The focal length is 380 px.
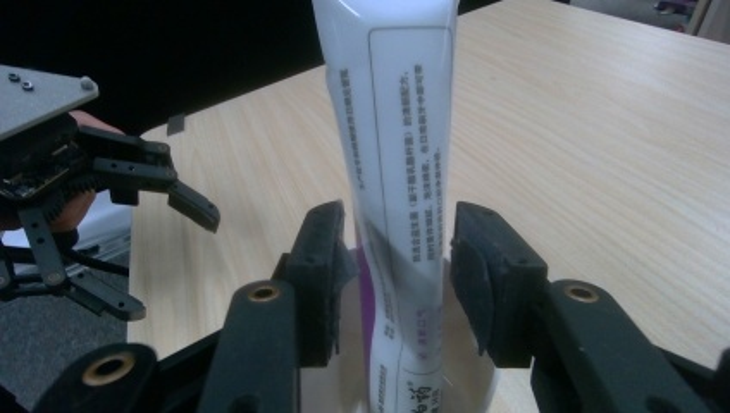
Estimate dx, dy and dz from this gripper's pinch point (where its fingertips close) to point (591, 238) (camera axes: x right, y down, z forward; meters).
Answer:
(0.140, 0.015, 0.131)

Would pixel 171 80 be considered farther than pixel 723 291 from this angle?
Yes

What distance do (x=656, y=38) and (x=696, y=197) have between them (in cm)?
25.3

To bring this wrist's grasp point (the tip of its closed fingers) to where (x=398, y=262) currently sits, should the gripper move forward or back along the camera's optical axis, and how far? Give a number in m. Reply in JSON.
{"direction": "back", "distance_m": 0.022}

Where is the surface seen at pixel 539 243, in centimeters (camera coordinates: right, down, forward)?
(11.6, 2.5, 24.7)

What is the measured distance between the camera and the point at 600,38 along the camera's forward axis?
1.408ft

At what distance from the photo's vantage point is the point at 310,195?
32.2 centimetres

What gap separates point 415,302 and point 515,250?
0.029 meters

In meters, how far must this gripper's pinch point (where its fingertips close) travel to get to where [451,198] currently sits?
0.188

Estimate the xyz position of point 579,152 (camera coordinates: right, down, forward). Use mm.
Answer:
(174, -44, 302)

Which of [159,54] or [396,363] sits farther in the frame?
[159,54]

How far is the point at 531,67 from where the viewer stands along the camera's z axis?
1.341 ft

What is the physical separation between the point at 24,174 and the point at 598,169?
38.0 centimetres

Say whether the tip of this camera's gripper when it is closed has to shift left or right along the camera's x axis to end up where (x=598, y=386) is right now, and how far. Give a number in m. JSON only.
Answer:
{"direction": "right", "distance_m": 0.023}

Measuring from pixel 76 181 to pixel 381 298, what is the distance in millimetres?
228

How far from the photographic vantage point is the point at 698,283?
0.210 m

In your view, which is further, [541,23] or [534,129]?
[541,23]

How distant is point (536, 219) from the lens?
0.858 feet

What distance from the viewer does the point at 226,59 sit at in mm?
647

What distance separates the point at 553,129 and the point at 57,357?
1.418 metres

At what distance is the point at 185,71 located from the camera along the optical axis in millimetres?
634

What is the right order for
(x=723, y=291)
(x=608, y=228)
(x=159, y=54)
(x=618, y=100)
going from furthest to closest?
(x=159, y=54), (x=618, y=100), (x=608, y=228), (x=723, y=291)

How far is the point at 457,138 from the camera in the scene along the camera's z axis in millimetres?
342

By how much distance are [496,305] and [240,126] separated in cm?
40.5

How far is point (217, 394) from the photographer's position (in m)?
0.048

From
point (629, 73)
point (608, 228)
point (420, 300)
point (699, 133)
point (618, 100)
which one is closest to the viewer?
point (420, 300)

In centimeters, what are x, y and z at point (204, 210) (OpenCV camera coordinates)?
(-11.4, 0.3, 26.6)
